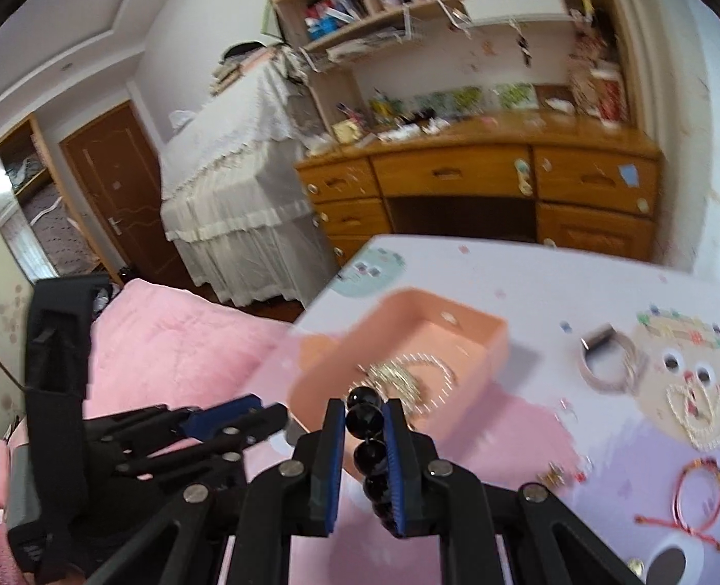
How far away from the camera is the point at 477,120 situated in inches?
33.65

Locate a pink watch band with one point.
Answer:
(610, 364)

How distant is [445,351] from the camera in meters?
0.300

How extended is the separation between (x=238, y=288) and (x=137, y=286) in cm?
61.6

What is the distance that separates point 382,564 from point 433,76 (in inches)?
57.36

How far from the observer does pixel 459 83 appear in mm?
1030

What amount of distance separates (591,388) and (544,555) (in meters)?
0.242

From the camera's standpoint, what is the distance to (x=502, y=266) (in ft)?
1.228

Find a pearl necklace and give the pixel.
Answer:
[698, 413]

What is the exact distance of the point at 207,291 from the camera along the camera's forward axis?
7.486ft

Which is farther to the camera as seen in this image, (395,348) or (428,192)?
(428,192)

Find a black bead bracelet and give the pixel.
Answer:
(363, 424)

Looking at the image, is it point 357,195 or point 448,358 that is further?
point 357,195

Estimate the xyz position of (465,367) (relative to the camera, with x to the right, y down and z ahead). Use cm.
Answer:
(9.9, 6.9, 27.6)

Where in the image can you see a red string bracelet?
(700, 495)

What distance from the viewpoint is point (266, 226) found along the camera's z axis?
4.226ft

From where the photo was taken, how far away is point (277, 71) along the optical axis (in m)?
1.023

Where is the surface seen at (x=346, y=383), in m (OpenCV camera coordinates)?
(-0.014, 0.091, 0.305)

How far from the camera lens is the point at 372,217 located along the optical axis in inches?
42.73

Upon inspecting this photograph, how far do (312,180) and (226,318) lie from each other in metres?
0.622
